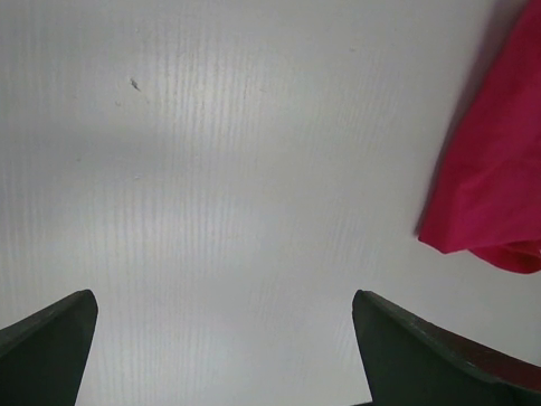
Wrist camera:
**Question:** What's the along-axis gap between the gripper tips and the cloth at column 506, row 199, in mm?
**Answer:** 164

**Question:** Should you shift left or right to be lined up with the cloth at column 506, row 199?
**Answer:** right

